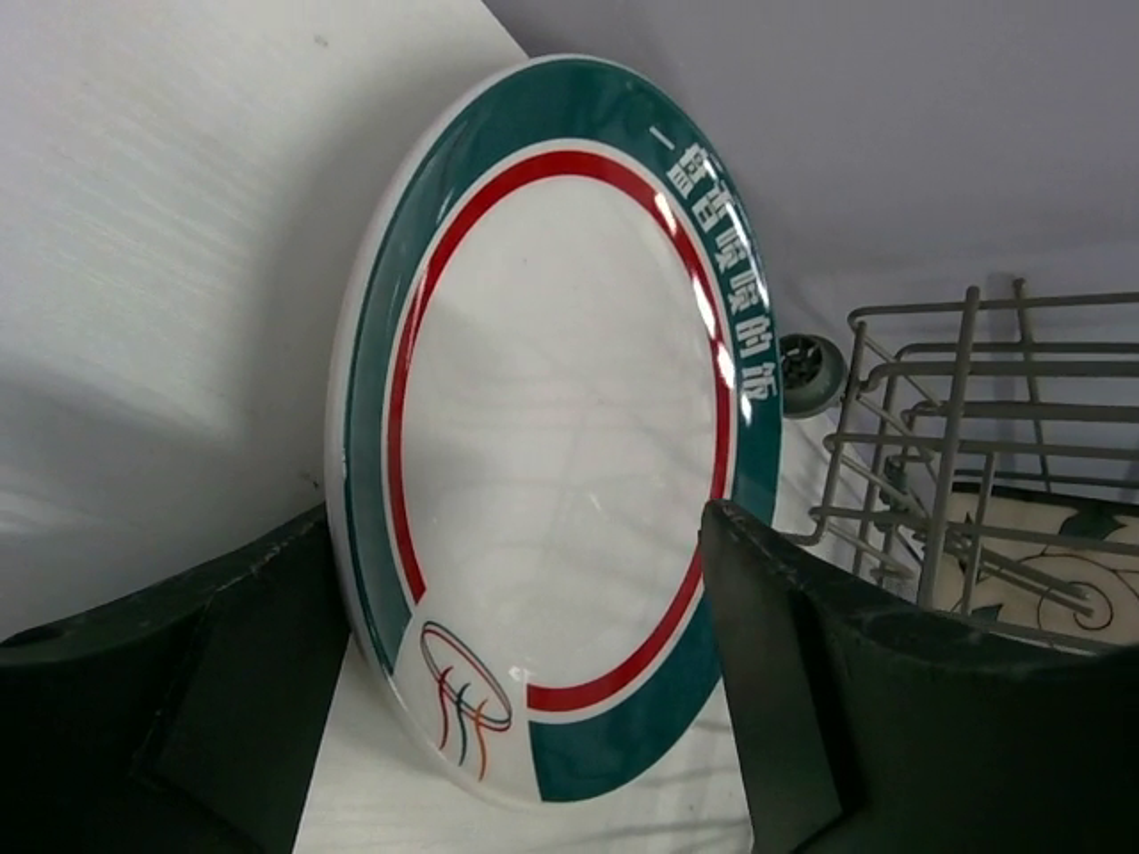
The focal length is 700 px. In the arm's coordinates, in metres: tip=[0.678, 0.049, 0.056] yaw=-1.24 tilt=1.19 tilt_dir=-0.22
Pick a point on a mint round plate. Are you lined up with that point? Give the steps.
Mint round plate: pixel (556, 374)
Spot straight below the gripper: (440, 505)
Offset right in the image ≈ 0.042 m
Offset up in the image ≈ 0.034 m
Image right, in the arm's axes = (cos(yaw), sin(yaw)) = (cos(-1.24), sin(-1.24)) = (0.325, -0.946)
Image up, in the arm's axes = (-sin(yaw), cos(yaw)) = (0.946, 0.325)
Move = offset right × image right + offset up × image up = 0.042 × (0.325, -0.946) + 0.034 × (0.946, 0.325) = (0.046, -0.029) m
New position = tip + move = (0.678, 0.049) + (0.046, -0.029) = (0.724, 0.020) m
Distance to move = √(0.046² + (-0.029)²) = 0.054 m
Lined up (within 0.02 m)? 0.054 ≥ 0.02, so no
